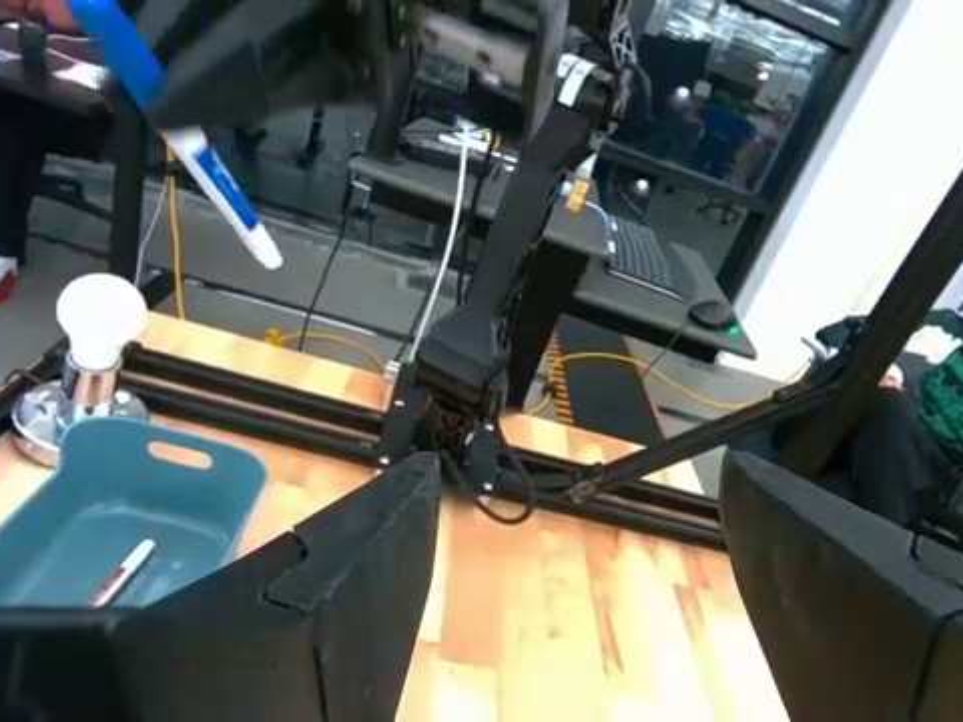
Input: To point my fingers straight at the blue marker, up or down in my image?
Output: up
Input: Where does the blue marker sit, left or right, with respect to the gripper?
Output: left
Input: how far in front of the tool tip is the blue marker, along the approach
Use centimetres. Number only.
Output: 12
